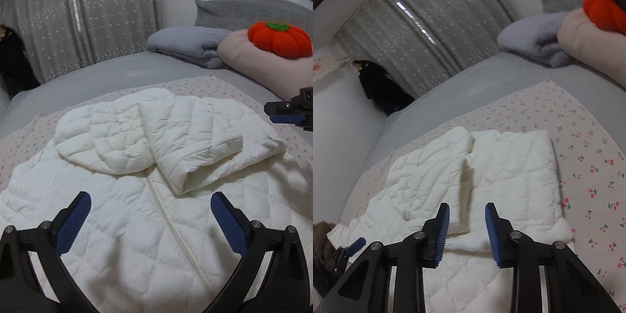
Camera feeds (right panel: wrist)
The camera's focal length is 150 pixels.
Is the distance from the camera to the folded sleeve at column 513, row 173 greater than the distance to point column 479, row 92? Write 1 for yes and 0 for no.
0
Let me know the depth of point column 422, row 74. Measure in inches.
Depth: 70.8 in.
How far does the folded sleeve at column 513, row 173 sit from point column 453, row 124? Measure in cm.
Around 35.5 cm.
